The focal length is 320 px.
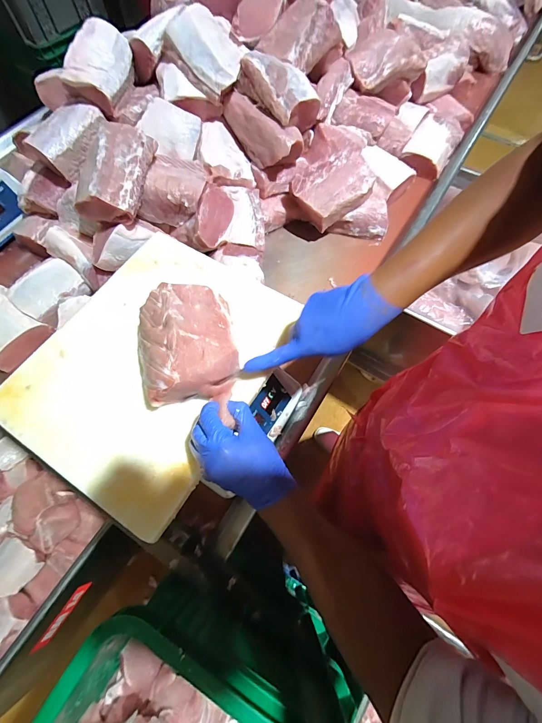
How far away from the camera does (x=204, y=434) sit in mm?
350

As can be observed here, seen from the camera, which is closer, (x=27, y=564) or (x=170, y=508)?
(x=170, y=508)

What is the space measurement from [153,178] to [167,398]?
1.579 feet

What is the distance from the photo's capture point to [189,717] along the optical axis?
0.396 m

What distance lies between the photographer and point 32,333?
2.090 ft

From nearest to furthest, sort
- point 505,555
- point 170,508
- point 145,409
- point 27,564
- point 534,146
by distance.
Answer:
point 505,555
point 534,146
point 170,508
point 145,409
point 27,564

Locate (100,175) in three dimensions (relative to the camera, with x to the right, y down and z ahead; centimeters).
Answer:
(-30.2, -32.9, 56.4)

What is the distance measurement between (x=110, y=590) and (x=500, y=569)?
1465 mm

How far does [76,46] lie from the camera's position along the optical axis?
61.4 centimetres

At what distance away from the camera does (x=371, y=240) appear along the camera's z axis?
2.545ft

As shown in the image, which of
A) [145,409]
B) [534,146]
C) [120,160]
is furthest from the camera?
[120,160]

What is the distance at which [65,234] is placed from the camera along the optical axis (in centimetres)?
65.7

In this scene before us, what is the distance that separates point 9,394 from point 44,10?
164.6 cm

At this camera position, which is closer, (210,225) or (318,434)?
(210,225)

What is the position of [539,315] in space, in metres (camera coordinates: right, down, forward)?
(0.161, -0.027, 0.191)

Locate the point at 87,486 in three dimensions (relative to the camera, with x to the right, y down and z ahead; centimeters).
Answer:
(-22.2, 15.1, 38.5)

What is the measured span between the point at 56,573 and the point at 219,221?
3.776 ft

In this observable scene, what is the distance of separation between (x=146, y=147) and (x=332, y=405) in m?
1.176

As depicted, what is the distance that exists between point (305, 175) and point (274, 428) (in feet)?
1.801

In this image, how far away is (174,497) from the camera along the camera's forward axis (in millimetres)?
388

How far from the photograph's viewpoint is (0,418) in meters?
0.422

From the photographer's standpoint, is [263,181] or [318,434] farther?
[318,434]

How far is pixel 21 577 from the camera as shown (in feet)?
3.084
